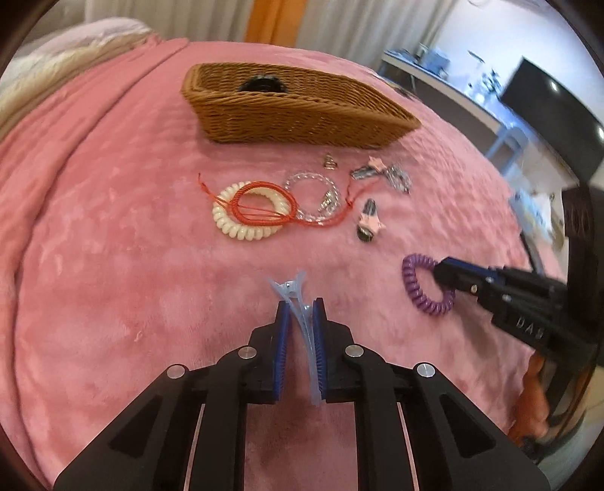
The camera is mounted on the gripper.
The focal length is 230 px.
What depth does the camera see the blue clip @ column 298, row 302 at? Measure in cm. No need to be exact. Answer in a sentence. From where the picture was taken, the blue clip @ column 298, row 302 is about 13 cm away.
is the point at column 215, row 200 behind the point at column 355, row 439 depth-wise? yes
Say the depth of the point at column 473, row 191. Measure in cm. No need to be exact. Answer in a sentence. The point at column 473, row 191 sits 32 cm from the camera.
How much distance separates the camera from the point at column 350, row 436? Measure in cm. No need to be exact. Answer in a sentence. The z-distance from the camera to the point at column 350, row 436 is 9 cm.
